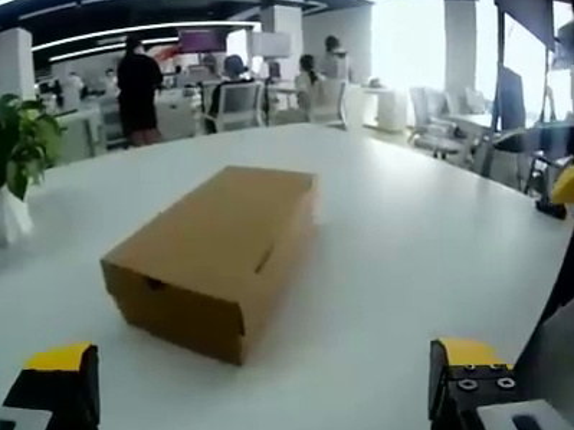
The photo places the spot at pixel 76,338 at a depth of twenty-seven centimetres.
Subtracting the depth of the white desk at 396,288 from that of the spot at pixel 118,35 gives four hundred fifty-seven centimetres.
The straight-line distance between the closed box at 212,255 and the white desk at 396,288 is twenty-four centimetres.
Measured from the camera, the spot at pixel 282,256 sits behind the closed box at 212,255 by five centimetres.
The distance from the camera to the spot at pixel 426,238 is forty-eight centimetres.
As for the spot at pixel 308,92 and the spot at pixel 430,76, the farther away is the spot at pixel 430,76.
